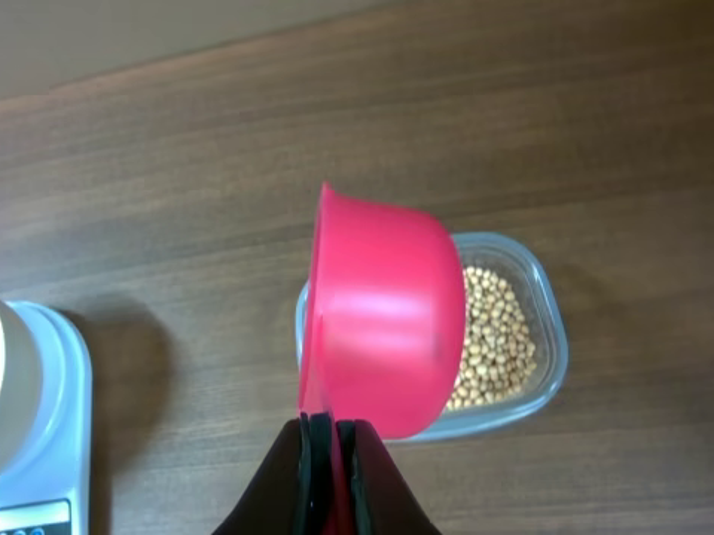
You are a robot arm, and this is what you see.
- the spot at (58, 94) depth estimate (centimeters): 49.6
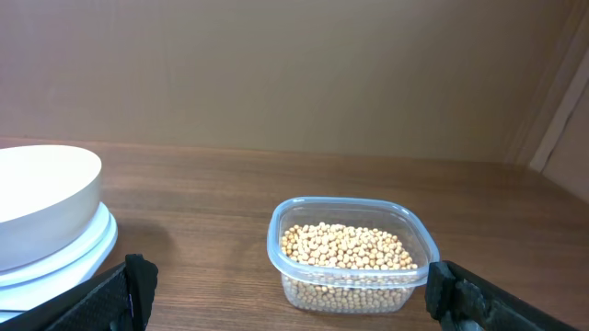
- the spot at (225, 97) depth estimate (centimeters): 59.1
